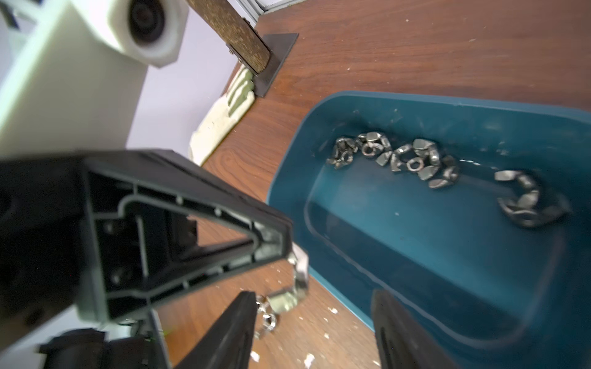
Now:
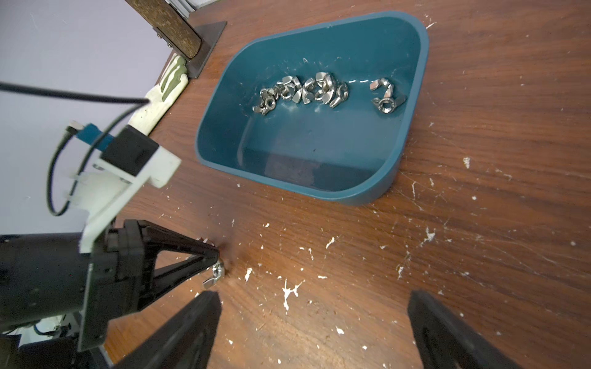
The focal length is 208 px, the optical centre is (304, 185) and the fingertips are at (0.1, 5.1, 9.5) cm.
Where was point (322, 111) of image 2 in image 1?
[416, 188]
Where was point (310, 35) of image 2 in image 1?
[423, 102]
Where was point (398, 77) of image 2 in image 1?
[552, 177]
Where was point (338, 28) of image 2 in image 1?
[472, 109]
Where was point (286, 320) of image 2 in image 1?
out of view
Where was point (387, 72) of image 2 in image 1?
[528, 162]
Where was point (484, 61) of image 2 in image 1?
out of view
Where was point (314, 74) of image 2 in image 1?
[411, 138]
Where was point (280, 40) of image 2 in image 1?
[377, 97]
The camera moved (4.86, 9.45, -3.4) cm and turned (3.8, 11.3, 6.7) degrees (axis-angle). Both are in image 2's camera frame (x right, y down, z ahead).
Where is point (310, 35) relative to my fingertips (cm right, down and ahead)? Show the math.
In image 1: (423, 102)
Lens distortion: small
Corrected for the turn = (423, 102) rotated by (-3.8, -11.3, -6.7) degrees = (363, 114)
Shift in y = 114 − 35 = 79 px
Pixels from centre = 114 − 185 = -71 px
Depth = (focal length × move down − pixels from centre × move ahead) ÷ shift = (208 × 9.45 − (-71) × (-3.4)) ÷ 79 = (1965.6 − 241.4) ÷ 79 = 1724.2 ÷ 79 = 21.8 cm
Right of the camera ≈ 0.6 cm
Down from the camera ≈ -14.8 cm
From the fingertips = (right, down, depth) − fingertips = (0.6, -14.8, 21.8) − (0.1, 5.1, 9.5) = (0.5, -19.9, 12.3) cm
Between the fingers? no
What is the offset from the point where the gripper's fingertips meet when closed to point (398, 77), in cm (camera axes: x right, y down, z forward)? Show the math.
In image 1: (552, 177)
Lens distortion: small
Corrected for the turn = (552, 177) rotated by (-3.8, -11.3, -6.7) degrees = (469, 169)
Shift in y = 169 − 77 = 92 px
Pixels from centre = 169 − 185 = -16 px
Depth = (focal length × move down − pixels from centre × move ahead) ÷ shift = (208 × 9.45 − (-16) × (-3.4)) ÷ 92 = (1965.6 − 54.4) ÷ 92 = 1911.2 ÷ 92 = 20.8 cm
Right of the camera ≈ 9.4 cm
Down from the camera ≈ -10.2 cm
From the fingertips = (right, down, depth) − fingertips = (9.4, -10.2, 20.8) − (0.1, 5.1, 9.5) = (9.3, -15.3, 11.3) cm
Between the fingers? no
